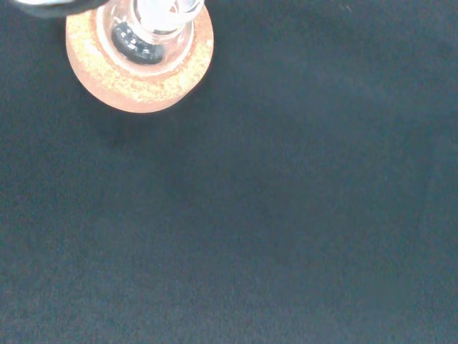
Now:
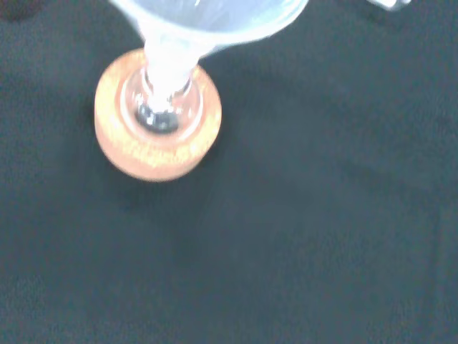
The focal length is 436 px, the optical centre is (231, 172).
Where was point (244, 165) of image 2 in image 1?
[235, 96]
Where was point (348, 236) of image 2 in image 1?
[340, 171]
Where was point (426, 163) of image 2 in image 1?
[424, 94]
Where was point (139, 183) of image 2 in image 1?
[120, 116]
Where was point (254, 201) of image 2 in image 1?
[245, 135]
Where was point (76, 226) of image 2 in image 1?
[54, 165]
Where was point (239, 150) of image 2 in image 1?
[230, 78]
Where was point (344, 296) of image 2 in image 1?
[331, 231]
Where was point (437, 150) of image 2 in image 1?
[436, 80]
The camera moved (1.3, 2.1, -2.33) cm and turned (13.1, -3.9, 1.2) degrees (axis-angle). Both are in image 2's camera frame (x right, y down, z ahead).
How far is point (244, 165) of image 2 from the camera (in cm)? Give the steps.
Same point in image 1: (235, 96)
Lens distortion: small
Corrected for the turn = (235, 96) rotated by (-13.1, 3.9, -1.2) degrees = (264, 196)
Shift in y = 196 - 165 = 31 px
Pixels from centre = 196 - 172 = 24 px
Depth = (focal length · move down - pixels from centre · move ahead) / shift = (436 · 2.1 - 24 · (-2.33)) / 31 = (915.6 - (-55.92)) / 31 = 971.52 / 31 = 31.3 cm
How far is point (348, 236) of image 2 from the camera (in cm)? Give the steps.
Same point in image 1: (340, 171)
Lens distortion: small
Corrected for the turn = (340, 171) rotated by (-13.1, 3.9, -1.2) degrees = (377, 271)
Shift in y = 271 - 236 = 35 px
Pixels from centre = 271 - 172 = 99 px
Depth = (focal length · move down - pixels from centre · move ahead) / shift = (436 · 2.1 - 99 · (-2.33)) / 35 = (915.6 - (-230.67)) / 35 = 1146.27 / 35 = 32.8 cm
